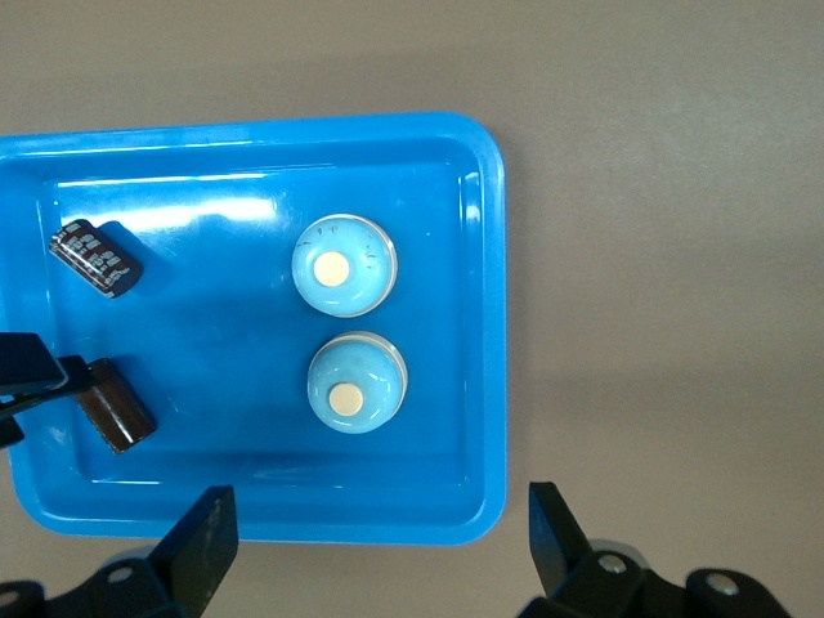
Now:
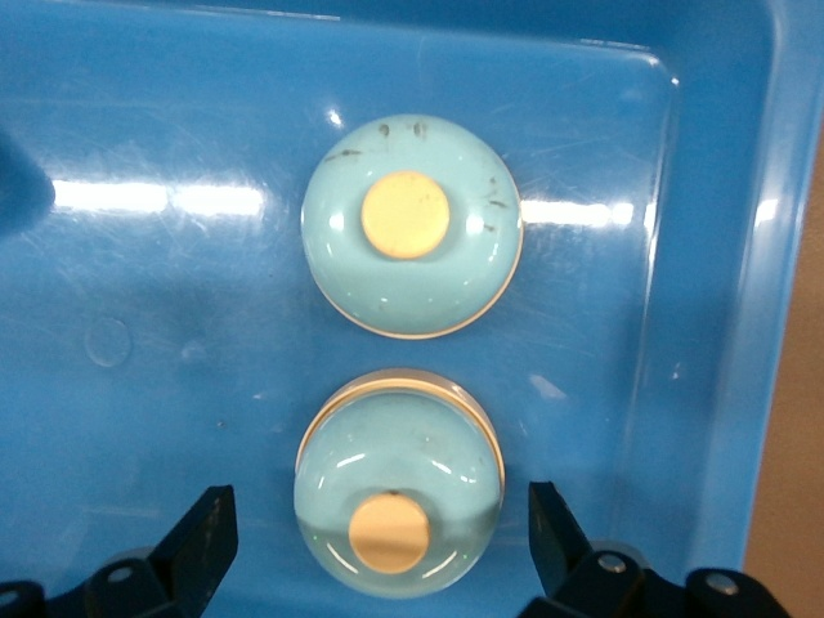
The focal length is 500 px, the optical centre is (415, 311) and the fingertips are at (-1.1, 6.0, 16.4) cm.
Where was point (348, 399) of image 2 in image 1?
[325, 348]
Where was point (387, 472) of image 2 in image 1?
[343, 375]
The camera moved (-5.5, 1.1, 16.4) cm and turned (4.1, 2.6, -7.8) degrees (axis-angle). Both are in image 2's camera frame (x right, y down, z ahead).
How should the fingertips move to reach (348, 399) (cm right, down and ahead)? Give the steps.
In image 1: (325, 348)
Lens distortion: small
With the camera's turn undone = (325, 348) rotated by (-4.1, -2.6, 7.8) degrees = (294, 370)
Parallax in x = 294 - 348 = -54 px
Pixels from centre = 294 - 415 = -121 px
Depth = (focal length · move right - pixels from centre · move ahead) / parallax = (500 · (-5.5) - (-121) · 16.4) / (-54) = (-2750 - (-1984.4)) / (-54) = -765.6 / (-54) = 14.2 cm
Right of the camera = (x - centre x) · depth / focal length = (348 - 415) · 14.2 / 500 = -1.9 cm
Down from the camera = (y - centre y) · depth / focal length = (399 - 311) · 14.2 / 500 = 2.5 cm
Offset = (right, down, depth) - fingertips = (-1.9, 2.5, 14.2) - (-1.1, 6.0, 16.4) = (-0.8, -3.5, -2.2) cm
Between the fingers? no
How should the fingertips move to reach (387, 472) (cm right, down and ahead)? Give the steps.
In image 1: (343, 375)
Lens distortion: small
With the camera's turn undone = (343, 375) rotated by (-4.1, -2.6, 7.8) degrees = (308, 400)
Parallax in x = 308 - 387 = -79 px
Pixels from centre = 308 - 415 = -107 px
Depth = (focal length · move right - pixels from centre · move ahead) / parallax = (500 · (-5.5) - (-107) · 16.4) / (-79) = (-2750 - (-1754.8)) / (-79) = -995.2 / (-79) = 12.6 cm
Right of the camera = (x - centre x) · depth / focal length = (387 - 415) · 12.6 / 500 = -0.7 cm
Down from the camera = (y - centre y) · depth / focal length = (472 - 311) · 12.6 / 500 = 4.1 cm
Offset = (right, down, depth) - fingertips = (-0.7, 4.1, 12.6) - (-1.1, 6.0, 16.4) = (0.4, -1.9, -3.8) cm
Between the fingers? no
